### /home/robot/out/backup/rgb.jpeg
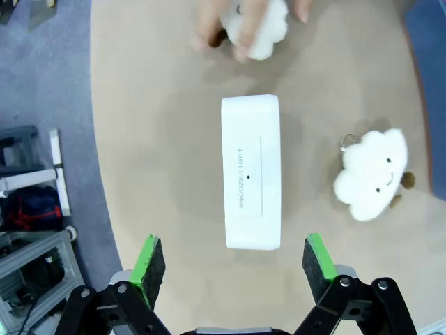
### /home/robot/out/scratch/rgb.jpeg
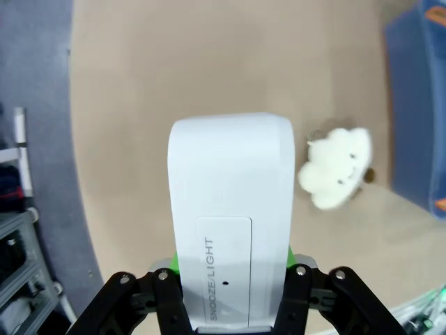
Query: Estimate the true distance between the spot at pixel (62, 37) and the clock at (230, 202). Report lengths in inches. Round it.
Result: 54
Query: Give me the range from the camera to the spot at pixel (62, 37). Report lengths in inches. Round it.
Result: 38
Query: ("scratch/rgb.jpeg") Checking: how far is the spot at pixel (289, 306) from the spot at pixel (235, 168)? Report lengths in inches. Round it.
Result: 2
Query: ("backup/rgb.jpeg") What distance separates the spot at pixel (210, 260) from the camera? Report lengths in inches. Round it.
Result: 11
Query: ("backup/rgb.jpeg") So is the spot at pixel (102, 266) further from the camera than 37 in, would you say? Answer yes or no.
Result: yes
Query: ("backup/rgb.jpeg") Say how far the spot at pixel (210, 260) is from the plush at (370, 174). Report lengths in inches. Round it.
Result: 8
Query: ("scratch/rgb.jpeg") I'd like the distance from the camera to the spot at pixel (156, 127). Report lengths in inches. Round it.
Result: 11
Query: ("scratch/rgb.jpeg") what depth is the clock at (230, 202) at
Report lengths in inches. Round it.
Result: 4
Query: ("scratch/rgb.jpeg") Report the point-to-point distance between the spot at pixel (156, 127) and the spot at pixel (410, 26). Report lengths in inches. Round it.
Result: 13
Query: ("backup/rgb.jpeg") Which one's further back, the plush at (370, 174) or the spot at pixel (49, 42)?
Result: spot at pixel (49, 42)
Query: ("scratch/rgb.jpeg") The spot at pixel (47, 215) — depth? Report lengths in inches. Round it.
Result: 44
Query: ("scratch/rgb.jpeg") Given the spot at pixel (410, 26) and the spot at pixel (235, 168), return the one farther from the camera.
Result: spot at pixel (410, 26)
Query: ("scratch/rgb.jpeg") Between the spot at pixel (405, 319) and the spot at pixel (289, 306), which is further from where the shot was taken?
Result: spot at pixel (405, 319)
